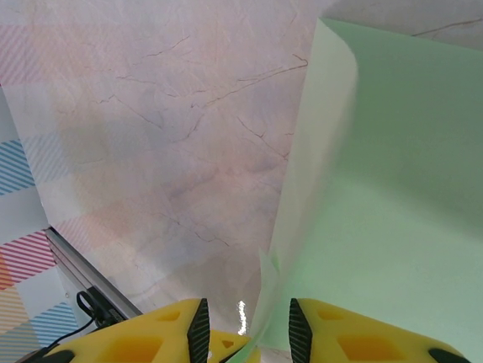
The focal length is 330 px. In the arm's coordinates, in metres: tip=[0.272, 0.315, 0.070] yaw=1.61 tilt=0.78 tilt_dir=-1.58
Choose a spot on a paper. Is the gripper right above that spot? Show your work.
Paper: at (399, 197)
Going straight down, the gripper lands at: (349, 235)
Offset right in the picture ≈ 0.015 m
Offset up in the picture ≈ 0.020 m
Picture right, in the arm's axes = (cos(yaw), sin(yaw)) = (cos(1.61), sin(1.61)) = (-0.039, 0.999)
Picture up, in the arm's axes = (-sin(yaw), cos(yaw)) = (-0.999, -0.039)
Move = offset right · picture right + offset up · picture up = 0.015 · (-0.039, 0.999) + 0.020 · (-0.999, -0.039) = (-0.021, 0.014) m
Target = tip + move = (0.272, 0.315) + (-0.021, 0.014) = (0.251, 0.329) m
Length of the move = √((-0.021)² + 0.014²) = 0.025 m
Lined up (within 0.02 m)? 0.025 ≥ 0.02, so no
